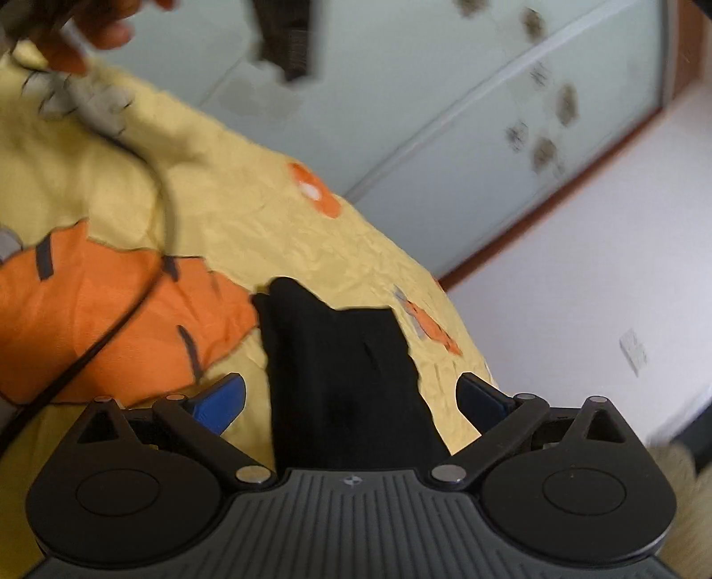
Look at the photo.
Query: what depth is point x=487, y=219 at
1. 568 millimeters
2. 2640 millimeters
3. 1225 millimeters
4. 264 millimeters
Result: 3
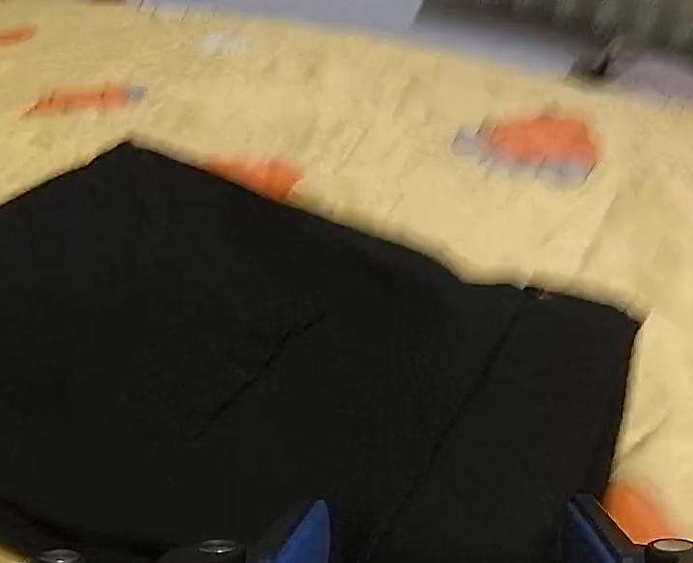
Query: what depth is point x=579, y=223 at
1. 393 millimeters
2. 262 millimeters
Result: 1
